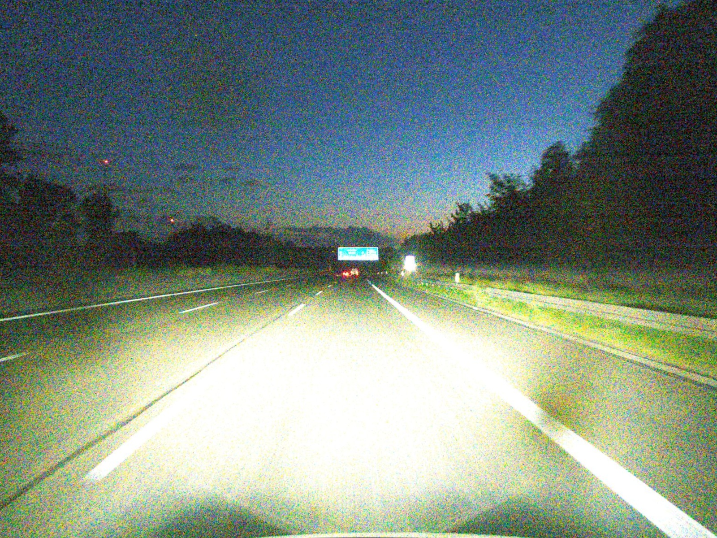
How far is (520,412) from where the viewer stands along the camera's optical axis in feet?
25.3

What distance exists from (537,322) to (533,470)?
1497 centimetres

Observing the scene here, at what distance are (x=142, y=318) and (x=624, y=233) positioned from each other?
14.4 m

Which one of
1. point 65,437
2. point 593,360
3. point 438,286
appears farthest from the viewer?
point 438,286

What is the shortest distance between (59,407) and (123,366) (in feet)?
10.3

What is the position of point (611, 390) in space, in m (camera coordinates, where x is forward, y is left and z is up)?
(9.42, -3.30, -1.51)

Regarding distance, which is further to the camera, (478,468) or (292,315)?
(292,315)

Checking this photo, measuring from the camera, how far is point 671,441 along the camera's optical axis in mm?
6631

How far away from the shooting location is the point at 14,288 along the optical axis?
22.0 m

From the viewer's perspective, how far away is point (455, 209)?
6024 centimetres

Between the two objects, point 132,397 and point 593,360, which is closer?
point 132,397

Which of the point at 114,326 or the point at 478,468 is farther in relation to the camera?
the point at 114,326

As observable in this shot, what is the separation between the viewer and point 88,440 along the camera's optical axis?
6279 millimetres

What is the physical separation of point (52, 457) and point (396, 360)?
278 inches

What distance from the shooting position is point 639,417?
25.0 ft

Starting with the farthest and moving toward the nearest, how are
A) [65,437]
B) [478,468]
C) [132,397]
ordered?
[132,397] > [65,437] > [478,468]

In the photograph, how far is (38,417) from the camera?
7.12 meters

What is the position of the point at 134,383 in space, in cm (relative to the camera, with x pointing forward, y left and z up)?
(926, 286, -139)

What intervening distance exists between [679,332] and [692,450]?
677 cm

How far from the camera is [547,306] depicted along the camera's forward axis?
20.9 meters

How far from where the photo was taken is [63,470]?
530cm

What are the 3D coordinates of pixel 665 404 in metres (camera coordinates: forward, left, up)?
(8.44, -3.58, -1.50)

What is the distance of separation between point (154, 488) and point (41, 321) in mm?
15050
